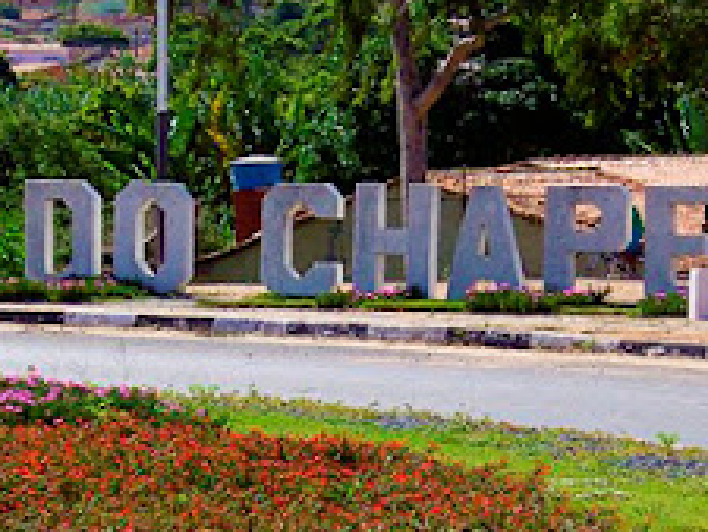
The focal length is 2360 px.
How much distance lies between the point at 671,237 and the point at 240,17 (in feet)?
28.8

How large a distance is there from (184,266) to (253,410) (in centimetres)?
1303

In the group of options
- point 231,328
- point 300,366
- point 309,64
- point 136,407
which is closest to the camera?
point 136,407

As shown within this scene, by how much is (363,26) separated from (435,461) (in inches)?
799

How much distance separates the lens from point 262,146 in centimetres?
4449

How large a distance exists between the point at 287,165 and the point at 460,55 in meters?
12.4

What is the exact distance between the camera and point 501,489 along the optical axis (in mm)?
12266

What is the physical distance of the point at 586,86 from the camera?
35.1 metres

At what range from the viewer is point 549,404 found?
18.1 meters

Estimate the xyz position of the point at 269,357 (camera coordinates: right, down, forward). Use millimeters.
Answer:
(-810, 869, 22442)

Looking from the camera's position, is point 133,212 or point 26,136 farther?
point 26,136

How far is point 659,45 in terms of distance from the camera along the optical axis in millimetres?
33649

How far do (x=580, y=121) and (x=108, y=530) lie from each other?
37.2 meters

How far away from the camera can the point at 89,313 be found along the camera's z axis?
26.9 m

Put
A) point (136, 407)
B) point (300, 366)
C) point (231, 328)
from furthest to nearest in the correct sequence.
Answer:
1. point (231, 328)
2. point (300, 366)
3. point (136, 407)

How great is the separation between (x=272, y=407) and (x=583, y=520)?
232 inches

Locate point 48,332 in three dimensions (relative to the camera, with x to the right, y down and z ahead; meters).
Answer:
(-3.30, 0.71, 25.42)

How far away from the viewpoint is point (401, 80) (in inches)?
1288

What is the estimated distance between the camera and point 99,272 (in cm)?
3009

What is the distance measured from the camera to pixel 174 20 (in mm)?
34200

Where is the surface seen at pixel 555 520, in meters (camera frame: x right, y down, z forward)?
(0.97, 1.23, 11.43)

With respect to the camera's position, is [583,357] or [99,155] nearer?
[583,357]

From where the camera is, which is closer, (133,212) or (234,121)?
(133,212)
